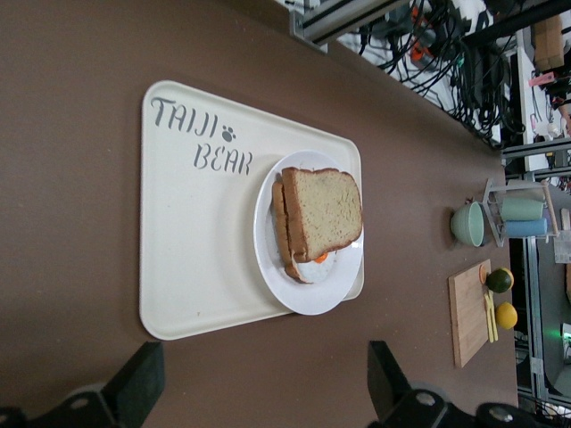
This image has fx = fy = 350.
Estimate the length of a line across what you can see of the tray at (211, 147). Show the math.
True size ≈ 26.7 cm
Edges: (249, 321), (251, 108)
Apparent size = √((251 - 249)² + (321 - 108)²) = 213 px
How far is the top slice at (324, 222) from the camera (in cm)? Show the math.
True size ≈ 10.4 cm
Edges: (318, 170), (328, 252)
Apparent size = √((328 - 318)² + (252 - 170)²) = 83 px
Depth = focal length × true size / apparent size = 350 × 10.4 / 83 = 43.9 cm
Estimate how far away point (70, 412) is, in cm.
9.9
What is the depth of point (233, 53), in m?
0.430
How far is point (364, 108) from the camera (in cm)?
64.1
